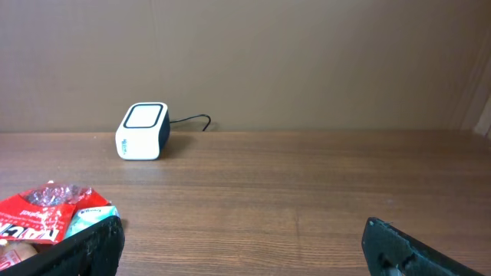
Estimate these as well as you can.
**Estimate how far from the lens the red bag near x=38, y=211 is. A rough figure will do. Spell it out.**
thirty centimetres

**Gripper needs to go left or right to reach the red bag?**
left

